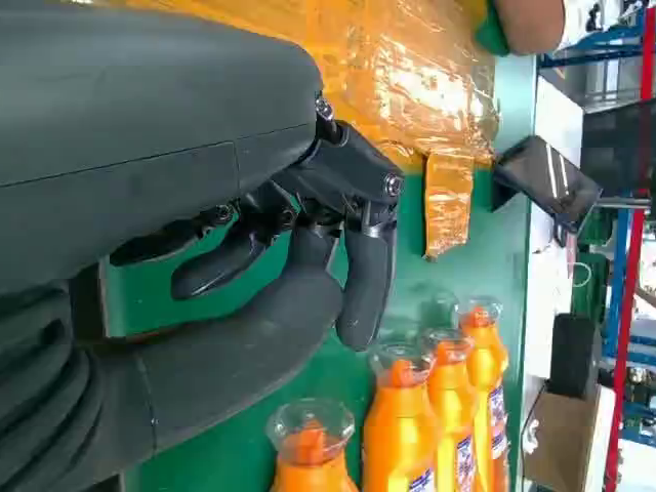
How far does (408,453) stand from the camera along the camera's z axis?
16.06 inches

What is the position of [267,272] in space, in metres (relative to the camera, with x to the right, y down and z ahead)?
(-0.044, 0.019, 0.333)

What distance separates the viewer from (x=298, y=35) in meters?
0.329

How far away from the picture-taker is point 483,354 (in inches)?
21.75

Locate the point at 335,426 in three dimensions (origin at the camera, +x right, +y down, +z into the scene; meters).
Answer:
(0.007, 0.139, 0.337)

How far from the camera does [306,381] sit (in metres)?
0.377

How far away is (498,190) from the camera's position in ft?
2.329

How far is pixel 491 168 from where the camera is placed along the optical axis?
67.0 centimetres

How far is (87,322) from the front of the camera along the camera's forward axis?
245 millimetres

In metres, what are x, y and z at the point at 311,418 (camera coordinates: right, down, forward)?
(-0.012, 0.134, 0.341)

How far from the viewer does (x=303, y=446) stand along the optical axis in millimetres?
323

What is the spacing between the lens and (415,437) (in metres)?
0.411
